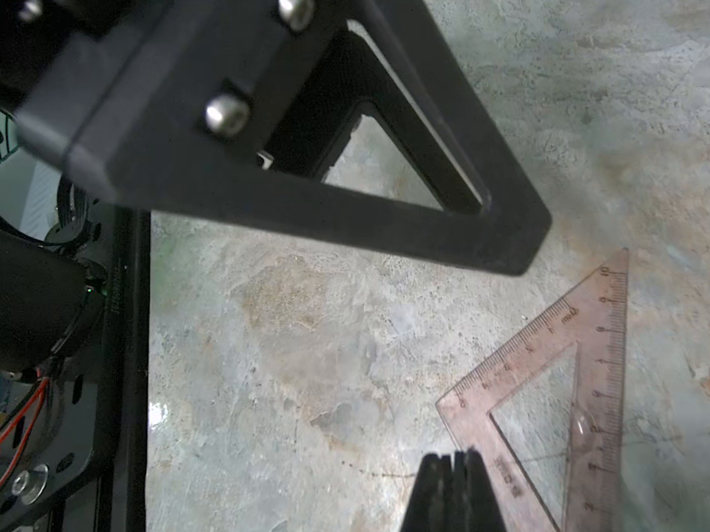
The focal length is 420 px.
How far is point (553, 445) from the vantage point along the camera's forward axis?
4.99 inches

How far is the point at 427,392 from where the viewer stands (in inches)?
6.36

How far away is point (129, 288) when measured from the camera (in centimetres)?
30.2

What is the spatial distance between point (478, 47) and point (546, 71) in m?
0.049

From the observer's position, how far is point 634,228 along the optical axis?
0.448ft

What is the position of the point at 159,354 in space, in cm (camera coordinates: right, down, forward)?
(-10.2, 4.4, 26.1)

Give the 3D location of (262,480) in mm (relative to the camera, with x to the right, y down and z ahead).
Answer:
(-35, 81, 190)

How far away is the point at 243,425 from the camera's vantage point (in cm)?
20.7

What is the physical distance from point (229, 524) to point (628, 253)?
0.603ft

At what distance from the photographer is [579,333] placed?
134mm

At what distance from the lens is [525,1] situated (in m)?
0.221

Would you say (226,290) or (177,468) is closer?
(177,468)

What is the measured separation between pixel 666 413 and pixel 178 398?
0.217 m

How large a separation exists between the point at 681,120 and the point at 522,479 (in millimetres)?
140

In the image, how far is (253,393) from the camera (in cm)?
21.2

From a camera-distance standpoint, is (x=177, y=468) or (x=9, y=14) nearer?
(x=9, y=14)

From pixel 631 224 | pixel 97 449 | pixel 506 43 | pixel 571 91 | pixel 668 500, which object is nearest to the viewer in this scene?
pixel 668 500

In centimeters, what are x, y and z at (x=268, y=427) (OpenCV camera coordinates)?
(-3.4, 6.4, 19.9)

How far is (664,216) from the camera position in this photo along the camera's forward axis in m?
0.132

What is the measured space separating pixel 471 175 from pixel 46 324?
0.873ft

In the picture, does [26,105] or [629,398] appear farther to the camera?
[629,398]

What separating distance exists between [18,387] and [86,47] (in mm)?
281

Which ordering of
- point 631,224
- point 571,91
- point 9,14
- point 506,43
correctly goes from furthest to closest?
point 506,43 > point 571,91 > point 631,224 > point 9,14
